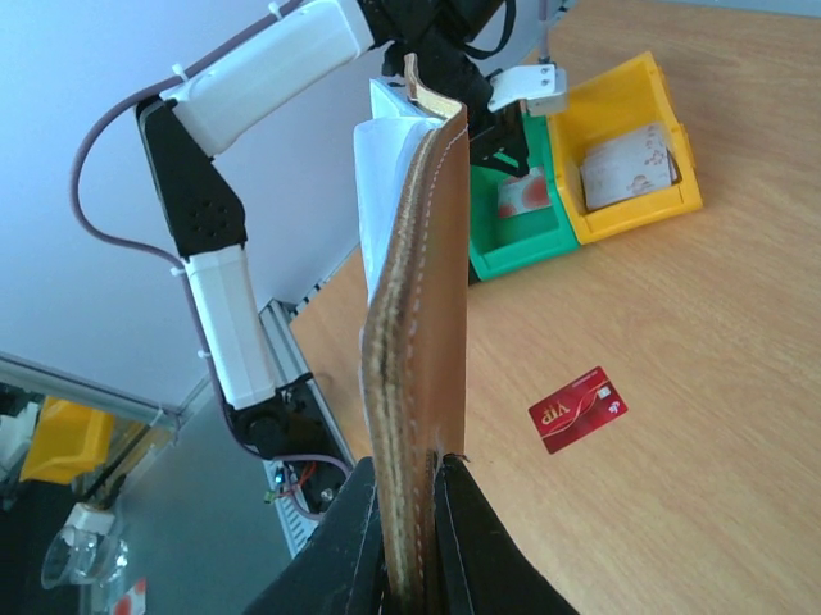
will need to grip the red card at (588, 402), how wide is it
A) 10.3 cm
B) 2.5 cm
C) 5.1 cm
C

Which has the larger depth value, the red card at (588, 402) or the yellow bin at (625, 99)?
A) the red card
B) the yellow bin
B

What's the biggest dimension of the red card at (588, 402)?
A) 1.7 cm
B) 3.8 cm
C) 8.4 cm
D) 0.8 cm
C

